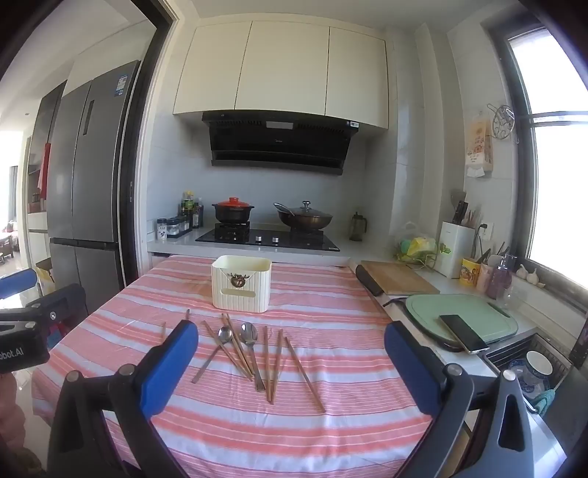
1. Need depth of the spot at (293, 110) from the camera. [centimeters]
103.9 centimeters
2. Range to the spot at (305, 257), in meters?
1.042 meters
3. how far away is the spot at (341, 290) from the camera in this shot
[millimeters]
804 millimeters
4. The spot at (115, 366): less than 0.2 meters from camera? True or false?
False
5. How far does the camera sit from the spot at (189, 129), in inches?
49.8 inches
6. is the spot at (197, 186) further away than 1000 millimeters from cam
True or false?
True
